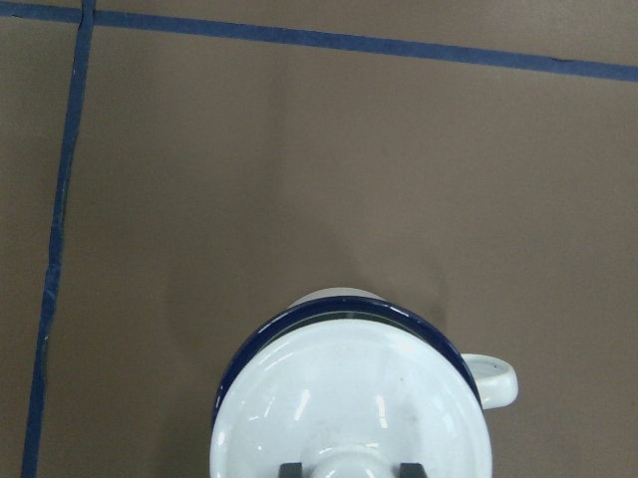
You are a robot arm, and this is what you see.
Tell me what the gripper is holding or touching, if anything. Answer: Apparently the glossy white lid-like piece
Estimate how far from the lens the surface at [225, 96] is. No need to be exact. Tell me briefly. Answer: The depth of the surface at [225, 96] is 29 cm.
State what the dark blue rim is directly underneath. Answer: The round white lid-like piece
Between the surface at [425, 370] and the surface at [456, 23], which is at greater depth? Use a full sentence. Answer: In terms of distance to the camera, between the surface at [425, 370] and the surface at [456, 23] the larger belongs to the surface at [456, 23].
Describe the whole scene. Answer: A glossy white round piece that looks like a lid sits over a white container with a dark blue rim and a white handle on the right. They are on a plain brownish surface crossed by dark blue lines along the top and left. Two small dark tips show at the bottom edge of the photo.
